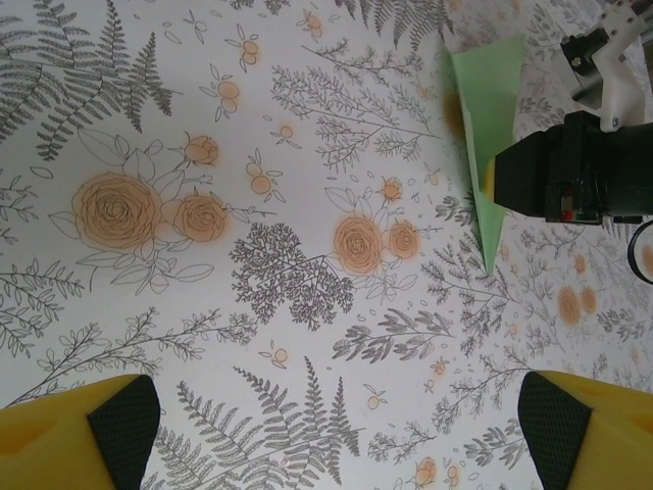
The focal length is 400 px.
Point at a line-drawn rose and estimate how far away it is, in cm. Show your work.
Position in the image: (116, 208)
Edge pixels: (111, 248), (120, 174)
Apparent span = √((120 − 111)² + (248 − 174)²) = 75 px
Actual span ≈ 3.8 cm
Depth = focal length × actual span / apparent span = 400 × 3.8 / 75 = 20.3 cm
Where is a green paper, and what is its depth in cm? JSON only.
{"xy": [488, 70], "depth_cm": 34.3}
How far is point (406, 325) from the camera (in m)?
0.284
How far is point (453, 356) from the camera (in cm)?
30.2
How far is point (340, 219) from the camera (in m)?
0.269
